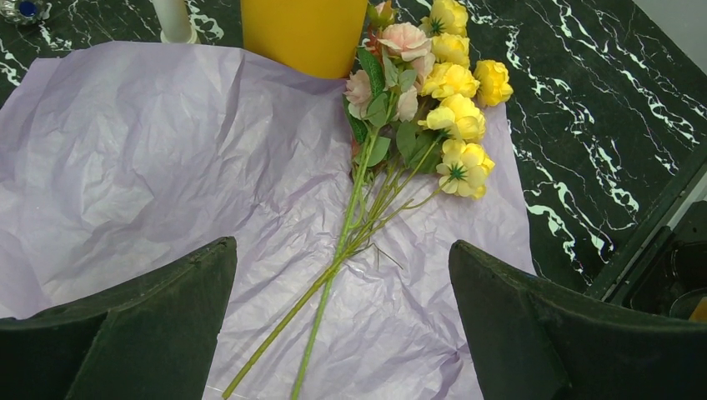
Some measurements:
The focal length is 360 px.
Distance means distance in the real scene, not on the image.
Prompt: What is the distance between pixel (620, 365) and pixel (439, 86), measured point to point?
Response: about 37.4 centimetres

Prompt: Of pixel (439, 86) and pixel (516, 110), which one is farther from the camera?
Response: pixel (516, 110)

Prompt: Give me the depth of pixel (272, 234).
Response: about 35.8 centimetres

Prompt: How far is pixel (516, 110) to pixel (272, 234)?
Response: about 34.3 centimetres

Prompt: Find the depth of pixel (330, 71).
Response: about 36.5 centimetres

Prompt: For this image, determine the depth of pixel (218, 272).
Response: about 13.0 centimetres

